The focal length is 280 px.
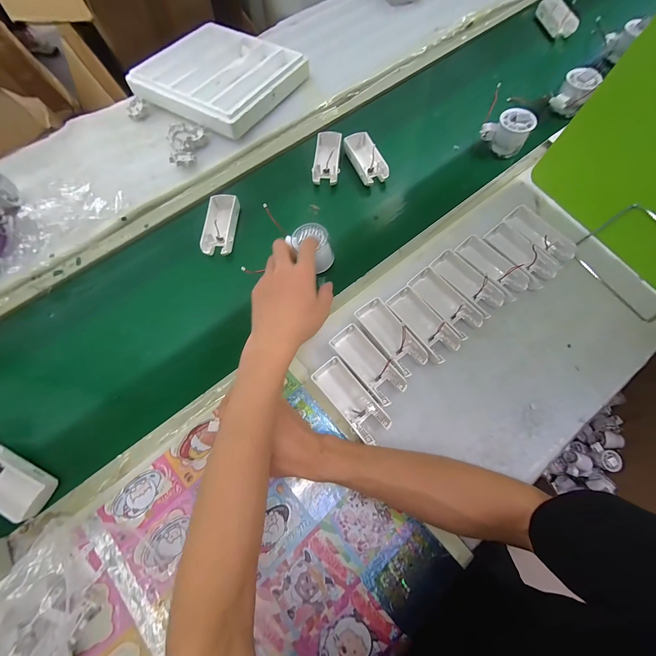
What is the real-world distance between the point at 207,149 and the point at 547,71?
75.3 centimetres

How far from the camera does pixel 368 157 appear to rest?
0.53 meters

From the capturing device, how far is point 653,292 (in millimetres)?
400

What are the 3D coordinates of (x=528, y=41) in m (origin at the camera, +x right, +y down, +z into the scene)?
(0.473, -0.675, 0.667)

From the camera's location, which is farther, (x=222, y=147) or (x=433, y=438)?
(x=222, y=147)

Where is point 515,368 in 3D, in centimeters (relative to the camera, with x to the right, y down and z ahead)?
(25.7, 5.5, 38.7)

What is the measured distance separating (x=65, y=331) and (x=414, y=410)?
0.54 m

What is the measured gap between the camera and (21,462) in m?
0.35

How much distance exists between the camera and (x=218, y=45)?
23.10 inches

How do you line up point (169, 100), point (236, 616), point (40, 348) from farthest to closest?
1. point (169, 100)
2. point (40, 348)
3. point (236, 616)

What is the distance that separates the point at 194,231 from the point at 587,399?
0.64 meters

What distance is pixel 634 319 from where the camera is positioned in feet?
1.31

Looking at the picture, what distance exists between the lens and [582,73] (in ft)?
1.67

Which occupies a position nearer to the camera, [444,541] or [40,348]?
[444,541]

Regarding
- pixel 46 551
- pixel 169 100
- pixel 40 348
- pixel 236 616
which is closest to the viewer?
pixel 236 616

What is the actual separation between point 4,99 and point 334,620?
105.2cm

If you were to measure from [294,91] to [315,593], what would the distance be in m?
0.80

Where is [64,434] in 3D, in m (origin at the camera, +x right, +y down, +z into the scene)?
(-0.386, 0.156, 0.415)

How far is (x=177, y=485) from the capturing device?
0.34m

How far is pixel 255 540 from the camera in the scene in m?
0.24

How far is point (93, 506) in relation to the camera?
33.0 cm

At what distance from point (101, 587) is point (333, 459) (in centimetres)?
28.9

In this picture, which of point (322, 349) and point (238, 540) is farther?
point (322, 349)
